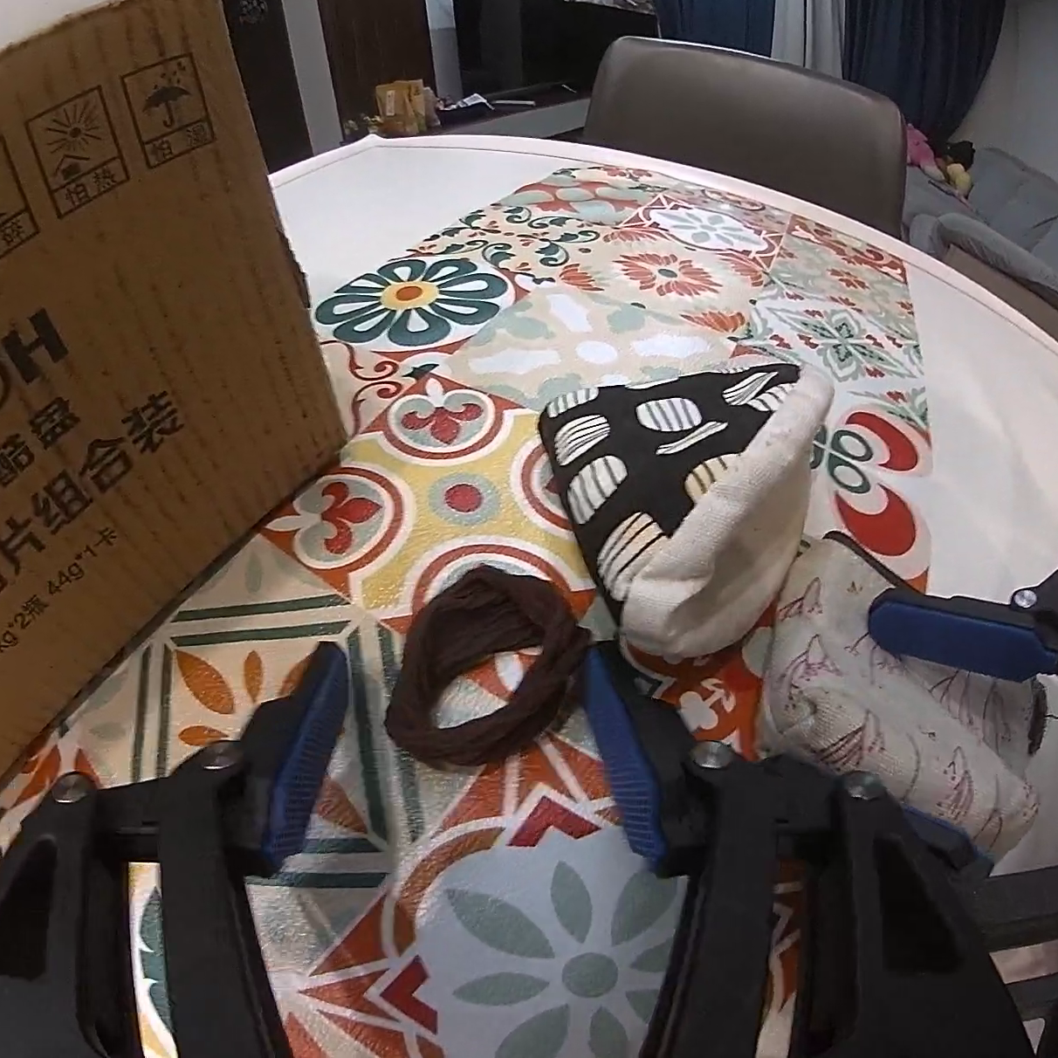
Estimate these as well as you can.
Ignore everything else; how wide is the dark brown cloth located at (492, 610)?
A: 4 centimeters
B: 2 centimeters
A
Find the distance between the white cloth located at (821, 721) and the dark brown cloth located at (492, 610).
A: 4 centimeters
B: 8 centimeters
B
